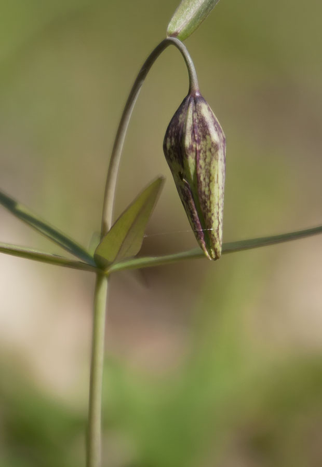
Q1. Depth reading at the broad green leaf at column 128, row 228?
A1. About 9.0cm.

